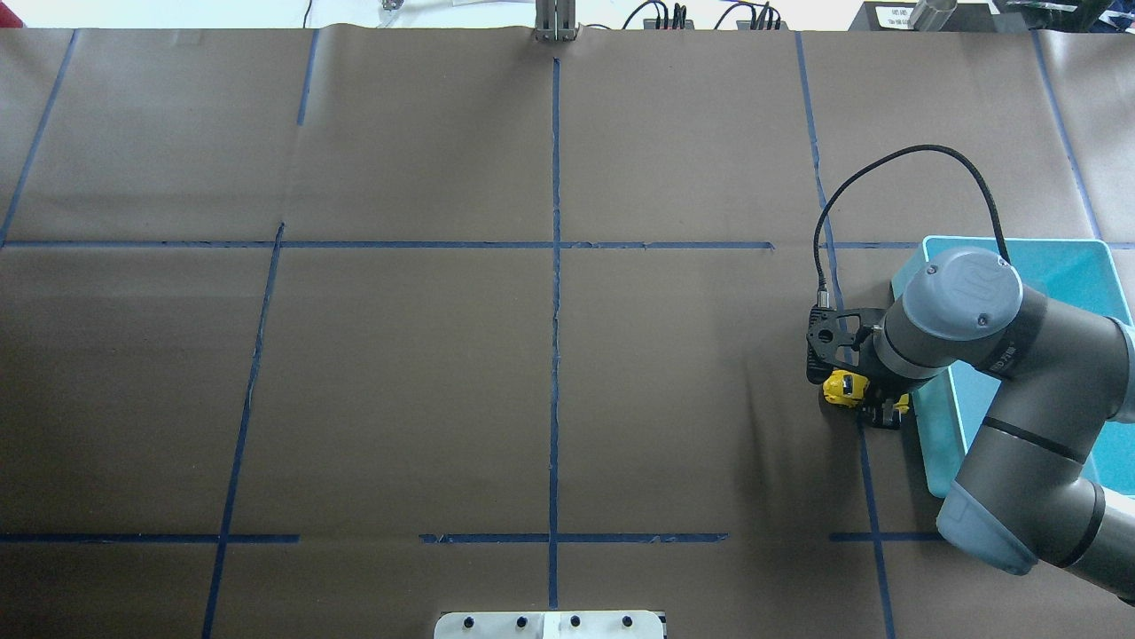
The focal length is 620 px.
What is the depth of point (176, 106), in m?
0.98
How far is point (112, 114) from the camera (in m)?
0.98
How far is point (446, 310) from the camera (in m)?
0.86
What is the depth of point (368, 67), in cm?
101.5
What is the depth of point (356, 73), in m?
1.00
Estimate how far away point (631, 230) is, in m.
0.91
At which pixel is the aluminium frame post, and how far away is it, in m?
(554, 19), 0.990 m
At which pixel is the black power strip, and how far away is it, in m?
(771, 19), 1.128 m
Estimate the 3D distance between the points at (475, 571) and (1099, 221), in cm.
102.3
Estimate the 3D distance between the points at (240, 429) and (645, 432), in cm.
52.2
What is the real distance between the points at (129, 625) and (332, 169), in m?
0.64
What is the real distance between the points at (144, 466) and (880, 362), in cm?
88.1
